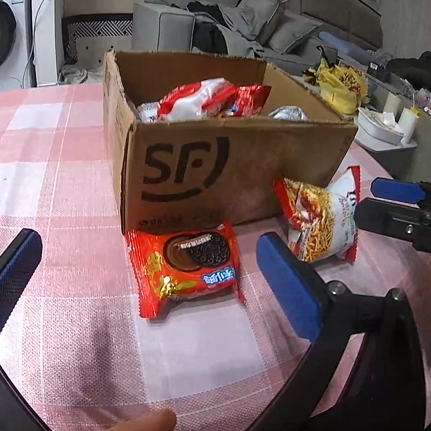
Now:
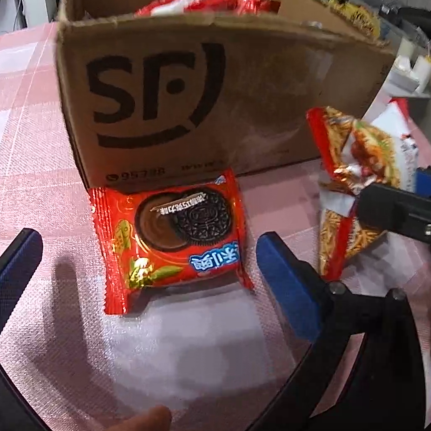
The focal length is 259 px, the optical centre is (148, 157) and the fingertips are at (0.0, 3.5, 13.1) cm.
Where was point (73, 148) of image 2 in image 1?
[122, 200]
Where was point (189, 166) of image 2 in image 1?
[199, 216]
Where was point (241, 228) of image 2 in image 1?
[235, 259]
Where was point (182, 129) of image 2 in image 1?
[197, 190]
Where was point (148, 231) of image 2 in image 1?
[172, 258]
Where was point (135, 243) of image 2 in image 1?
[164, 266]
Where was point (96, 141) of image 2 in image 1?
[140, 196]
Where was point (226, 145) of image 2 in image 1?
[225, 202]
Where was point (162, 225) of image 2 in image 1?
[182, 255]
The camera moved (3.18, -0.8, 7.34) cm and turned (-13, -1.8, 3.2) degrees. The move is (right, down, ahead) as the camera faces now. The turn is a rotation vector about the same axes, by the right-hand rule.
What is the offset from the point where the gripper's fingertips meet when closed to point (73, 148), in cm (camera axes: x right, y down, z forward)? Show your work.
Same point in image 1: (122, 200)
Lens distortion: small
With the camera's turn undone = (122, 200) rotated by (13, 1.8, -3.2) degrees = (131, 142)
Disparity in x = 131 - 73 = 58 px
Pixels from centre = 131 - 148 = -17 px
Depth = (focal length * move right - pixels from centre * move ahead) / disparity = (259 * 3.18 - (-17) * 7.34) / 58 = (823.62 - (-124.78)) / 58 = 948.4 / 58 = 16.4 cm
Right of the camera ≈ -4.9 cm
Down from the camera ≈ -0.6 cm
From the fingertips = (right, down, depth) - fingertips = (-4.9, -0.6, 16.4) - (0.0, 3.5, 13.1) = (-4.9, -4.1, 3.3) cm
Is that point where the fingertips would close? no
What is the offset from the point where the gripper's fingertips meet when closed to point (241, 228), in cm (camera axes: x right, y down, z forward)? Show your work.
Same point in image 1: (235, 259)
Lens distortion: too large to triangulate
Estimated depth ≈ 16.3 cm
Right of the camera ≈ 6.3 cm
Down from the camera ≈ 4.8 cm
From the fingertips = (right, down, depth) - fingertips = (6.3, 4.8, 16.3) - (0.0, 3.5, 13.1) = (6.3, 1.3, 3.2) cm
Is that point where the fingertips would close? no
